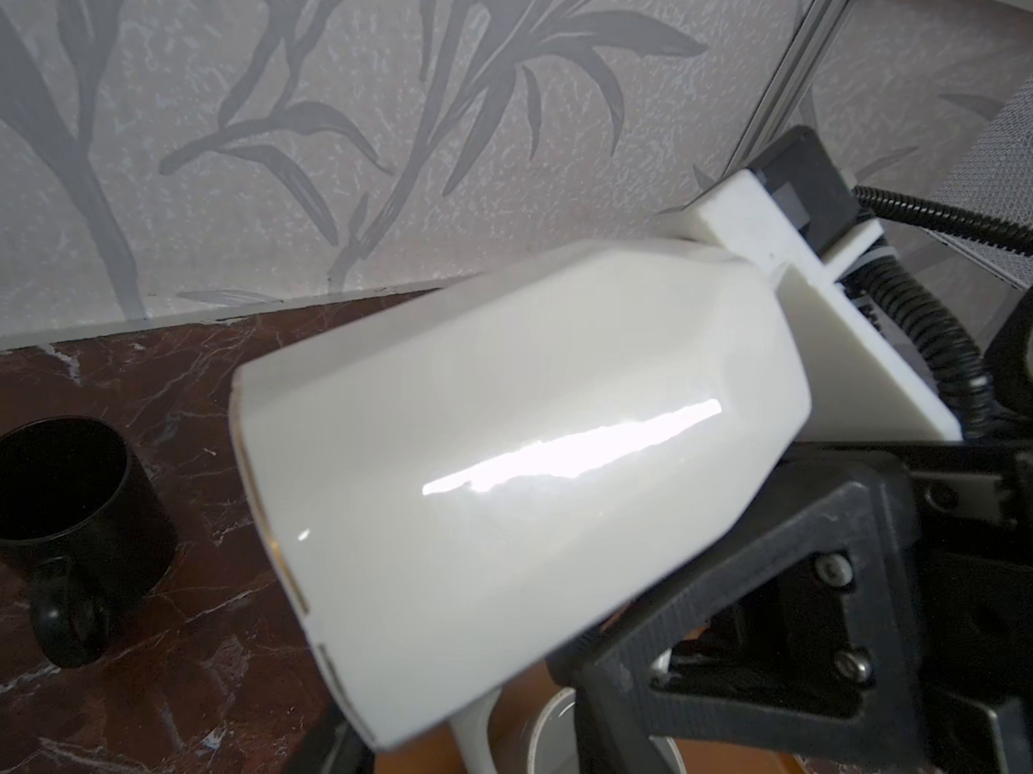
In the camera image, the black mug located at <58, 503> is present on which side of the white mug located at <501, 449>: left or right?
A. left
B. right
A
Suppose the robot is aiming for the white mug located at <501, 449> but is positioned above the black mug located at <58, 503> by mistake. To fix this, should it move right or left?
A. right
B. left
A
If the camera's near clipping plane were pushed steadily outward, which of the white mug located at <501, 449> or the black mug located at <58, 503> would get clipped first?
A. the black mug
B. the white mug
B
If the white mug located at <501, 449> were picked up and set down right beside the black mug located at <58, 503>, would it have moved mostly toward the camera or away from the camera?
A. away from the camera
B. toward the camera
A
